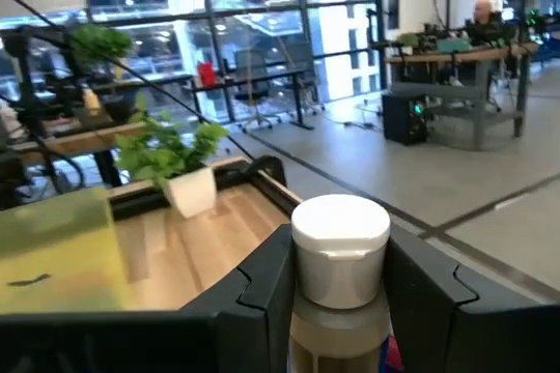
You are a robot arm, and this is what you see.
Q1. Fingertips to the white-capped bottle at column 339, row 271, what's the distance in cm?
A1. 2.0 centimetres

